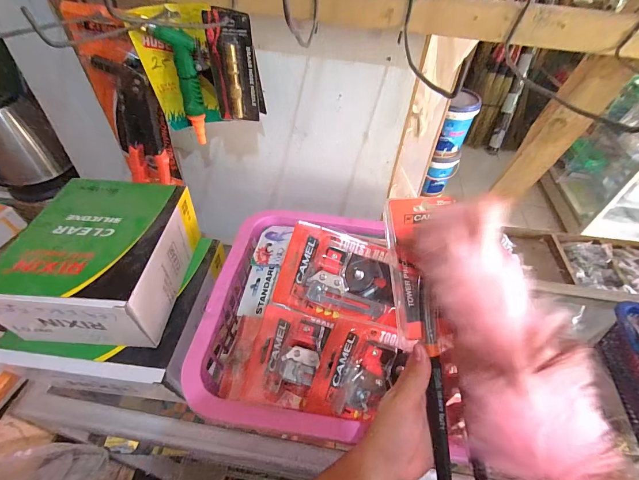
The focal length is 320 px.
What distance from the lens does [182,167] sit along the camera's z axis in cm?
66.7

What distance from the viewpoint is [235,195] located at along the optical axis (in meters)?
0.665

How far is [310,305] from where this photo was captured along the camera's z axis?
39.4 cm

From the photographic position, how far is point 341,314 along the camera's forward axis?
0.394 meters

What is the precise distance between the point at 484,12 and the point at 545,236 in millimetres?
1083

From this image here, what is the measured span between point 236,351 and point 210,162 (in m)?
0.412

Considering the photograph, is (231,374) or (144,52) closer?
(231,374)

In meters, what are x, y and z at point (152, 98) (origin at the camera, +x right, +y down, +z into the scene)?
(-0.262, -0.222, 0.508)

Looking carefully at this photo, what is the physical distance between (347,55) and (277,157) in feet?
0.706

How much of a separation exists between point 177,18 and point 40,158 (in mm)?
565

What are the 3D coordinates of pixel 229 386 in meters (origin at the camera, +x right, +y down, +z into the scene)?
(-0.100, 0.162, 0.357)

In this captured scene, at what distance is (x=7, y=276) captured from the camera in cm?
31.2

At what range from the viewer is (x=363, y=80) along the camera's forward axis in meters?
0.485

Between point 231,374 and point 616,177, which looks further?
point 616,177

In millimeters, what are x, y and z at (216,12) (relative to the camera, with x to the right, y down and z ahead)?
(-126, -279, 398)

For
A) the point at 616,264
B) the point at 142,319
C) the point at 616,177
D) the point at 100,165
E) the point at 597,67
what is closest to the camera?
the point at 142,319

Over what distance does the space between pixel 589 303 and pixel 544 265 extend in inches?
10.95

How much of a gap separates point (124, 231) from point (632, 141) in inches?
108.00

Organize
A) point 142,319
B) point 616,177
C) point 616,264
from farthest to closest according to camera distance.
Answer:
point 616,177, point 616,264, point 142,319

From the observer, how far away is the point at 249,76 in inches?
17.66

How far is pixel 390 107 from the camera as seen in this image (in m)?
0.505

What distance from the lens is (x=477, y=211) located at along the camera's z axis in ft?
0.810

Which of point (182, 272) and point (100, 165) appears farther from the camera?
point (100, 165)
